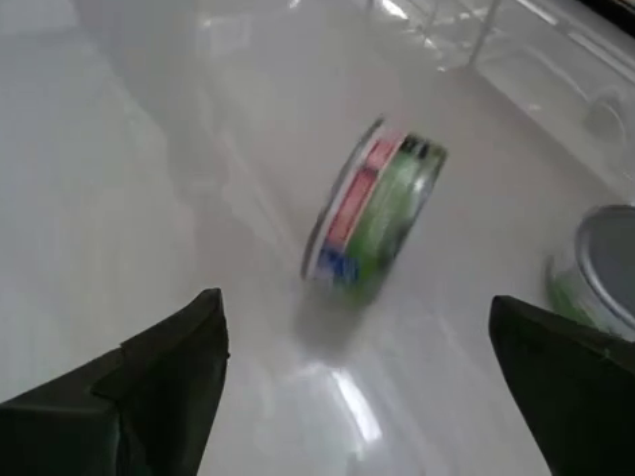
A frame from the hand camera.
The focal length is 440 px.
Measured along the approach axis, the fingertips are short of the can at (388, 174) by 6 cm.
In this camera frame, the fingers aim at the can at (388, 174) once they move up.
Aligning the TCP with the can at (388, 174) requires a shift to the right.
